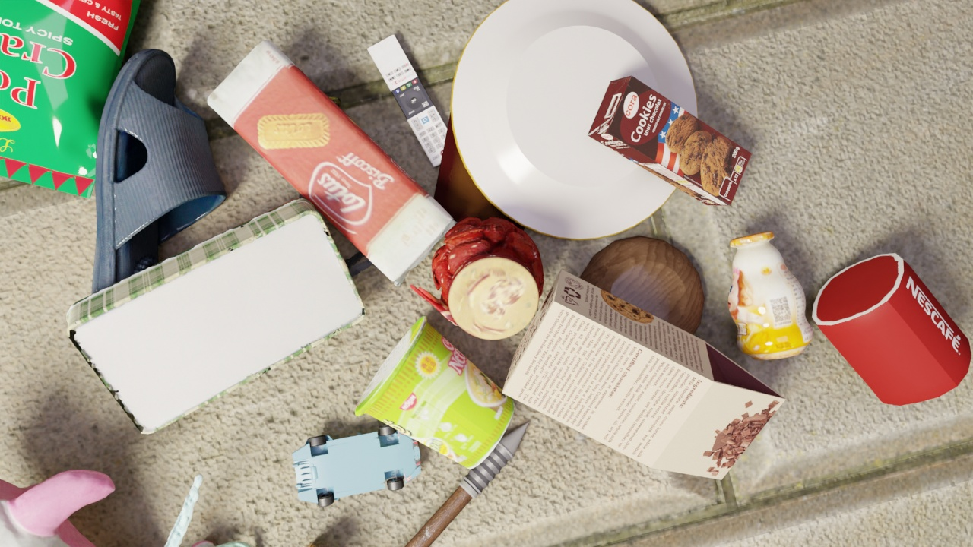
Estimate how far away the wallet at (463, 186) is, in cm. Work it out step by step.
Edge pixels: (449, 116), (515, 222)
Actual span ~ 11.2 cm
Span in the image = sqrt((515 - 449)**2 + (222 - 116)**2) = 125 px
Focal length ~ 700 px
Distance = focal length * actual span / span in the image = 700 * 11.2 / 125 = 62.7 cm
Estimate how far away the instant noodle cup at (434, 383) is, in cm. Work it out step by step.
Edge pixels: (384, 360), (498, 442)
Actual span ~ 11.9 cm
Span in the image = sqrt((498 - 384)**2 + (442 - 360)**2) = 140 px
Distance = focal length * actual span / span in the image = 700 * 11.9 / 140 = 59.5 cm
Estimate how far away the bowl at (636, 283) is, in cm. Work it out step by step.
Edge pixels: (589, 261), (702, 316)
Actual span ~ 11.3 cm
Span in the image = sqrt((702 - 589)**2 + (316 - 261)**2) = 126 px
Distance = focal length * actual span / span in the image = 700 * 11.3 / 126 = 62.8 cm
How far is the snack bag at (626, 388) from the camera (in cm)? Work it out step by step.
Edge pixels: (526, 331), (751, 443)
Actual span ~ 21.0 cm
Span in the image = sqrt((751 - 526)**2 + (443 - 331)**2) = 251 px
Distance = focal length * actual span / span in the image = 700 * 21.0 / 251 = 58.6 cm
